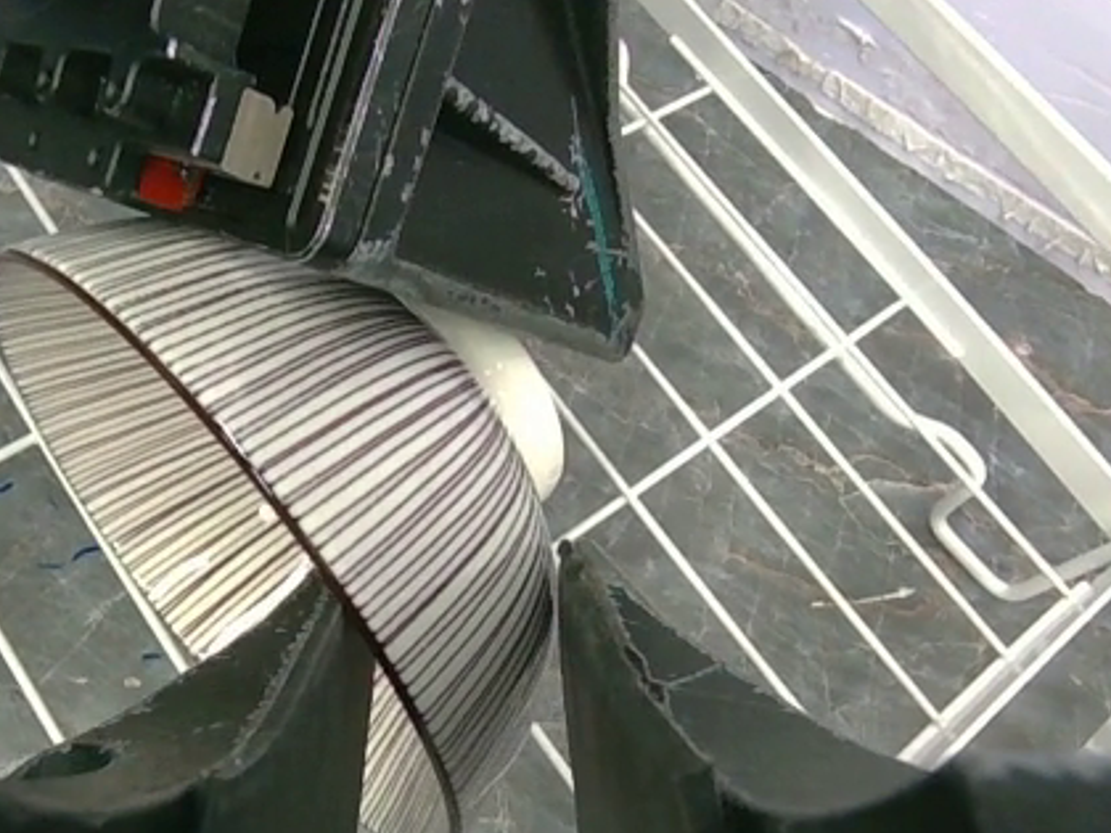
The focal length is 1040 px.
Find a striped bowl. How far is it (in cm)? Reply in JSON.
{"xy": [252, 419], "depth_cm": 11.5}
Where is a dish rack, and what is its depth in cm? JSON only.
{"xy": [998, 585], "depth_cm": 29.9}
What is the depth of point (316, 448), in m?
0.118
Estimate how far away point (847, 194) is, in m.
0.283
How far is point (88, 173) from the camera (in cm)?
12.5
